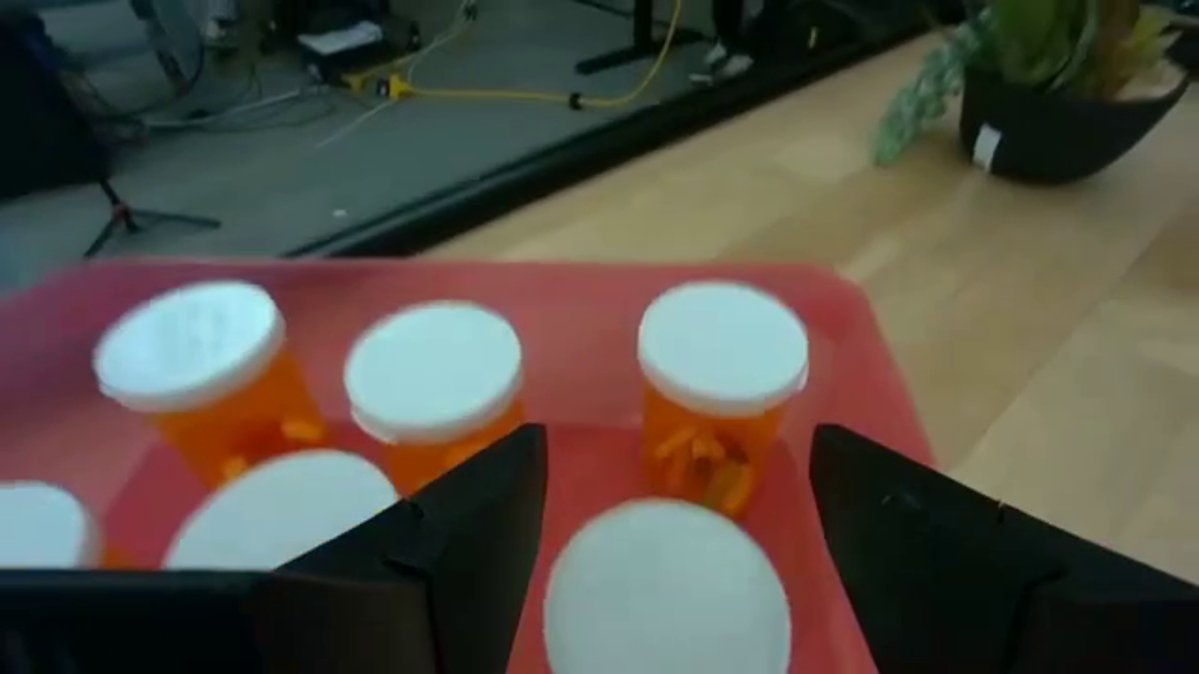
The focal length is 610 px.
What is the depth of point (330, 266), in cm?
18.8
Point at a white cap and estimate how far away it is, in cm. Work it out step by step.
Location: (722, 337)
Endpoints: (639, 349), (806, 349)
Apparent size = 806 - 639 = 167 px
Real size: about 4.2 cm
Distance = focal length * real size / apparent size = 610 * 4.2 / 167 = 15.3 cm
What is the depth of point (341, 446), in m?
0.211
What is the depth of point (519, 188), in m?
0.328
